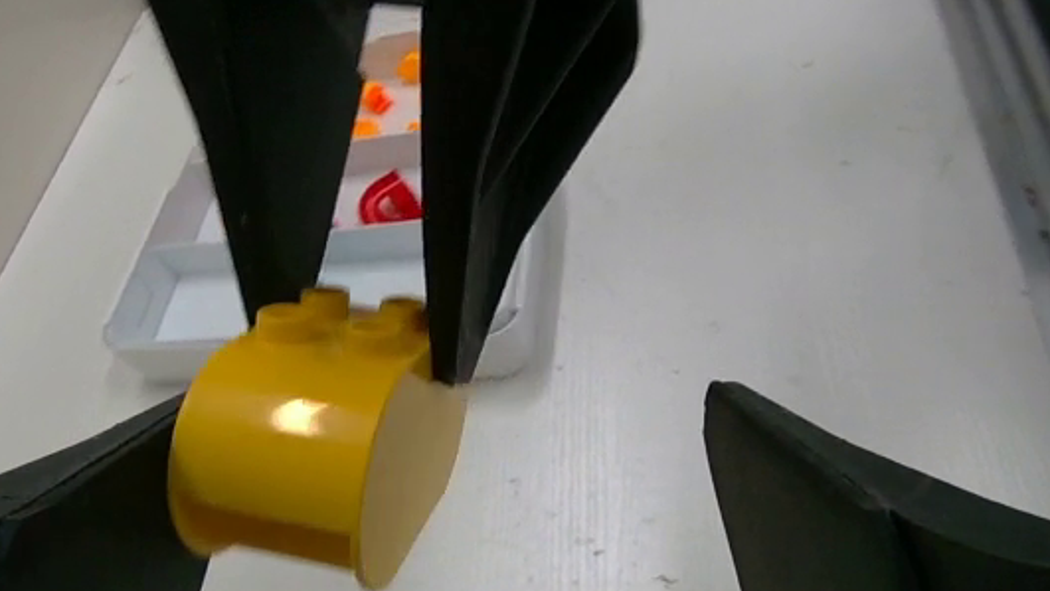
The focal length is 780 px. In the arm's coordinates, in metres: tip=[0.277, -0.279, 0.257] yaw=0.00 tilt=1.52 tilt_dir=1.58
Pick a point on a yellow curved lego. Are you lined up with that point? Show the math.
Yellow curved lego: pixel (319, 433)
Where the gripper would land, going straight down: (467, 399)
Offset right in the image ≈ -0.010 m
Offset up in the image ≈ -0.024 m
Image right, in the arm's axes = (cos(yaw), sin(yaw)) = (cos(0.00), sin(0.00)) = (1.000, 0.000)
Image up, in the arm's axes = (-sin(yaw), cos(yaw)) = (0.000, 1.000)
Move = offset right * image right + offset up * image up = -0.010 * (1.000, 0.000) + (-0.024) * (0.000, 1.000) = (-0.010, -0.024) m
Target = tip + move = (0.277, -0.279) + (-0.010, -0.024) = (0.267, -0.303) m
Length of the move = sqrt((-0.010)^2 + (-0.024)^2) = 0.026 m
Lined up (within 0.02 m)? 0.026 >= 0.02, so no
